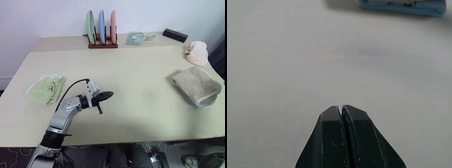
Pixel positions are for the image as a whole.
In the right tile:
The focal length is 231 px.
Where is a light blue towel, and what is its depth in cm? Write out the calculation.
Pixel: (402, 7)
Endpoints: (360, 8), (446, 8)
Span in pixels = 446 - 360 = 86 px
Real span: about 13.7 cm
Depth = focal length * real span / span in pixels = 231 * 13.7 / 86 = 36.8 cm
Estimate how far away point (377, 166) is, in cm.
6.2
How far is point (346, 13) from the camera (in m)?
0.359
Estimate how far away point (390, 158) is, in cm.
6.6
